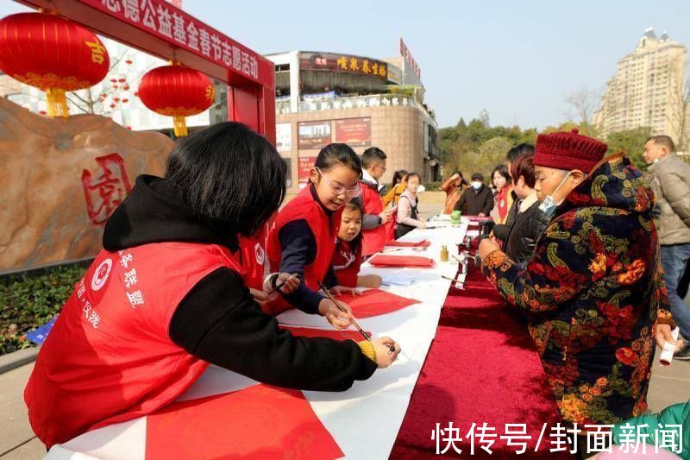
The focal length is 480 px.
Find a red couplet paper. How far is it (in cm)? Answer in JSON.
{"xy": [241, 428], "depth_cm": 98.7}
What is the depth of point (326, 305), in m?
1.431
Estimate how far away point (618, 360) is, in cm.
118.5
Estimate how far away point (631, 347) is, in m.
1.185
